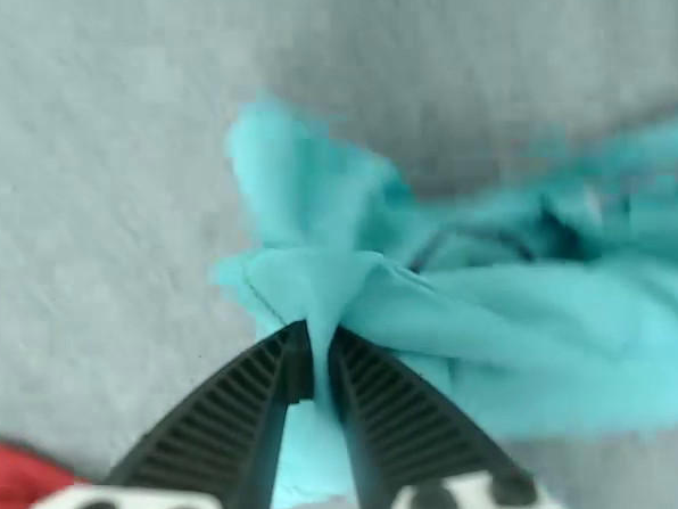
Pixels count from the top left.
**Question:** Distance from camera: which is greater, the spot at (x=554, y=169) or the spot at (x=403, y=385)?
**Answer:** the spot at (x=554, y=169)

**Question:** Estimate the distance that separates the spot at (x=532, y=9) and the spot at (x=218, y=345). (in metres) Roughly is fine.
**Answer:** 0.22 metres

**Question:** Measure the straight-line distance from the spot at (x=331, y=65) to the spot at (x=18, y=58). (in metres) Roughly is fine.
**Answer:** 0.16 metres

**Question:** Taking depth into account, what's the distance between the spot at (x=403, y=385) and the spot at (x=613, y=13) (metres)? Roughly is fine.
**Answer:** 0.21 metres

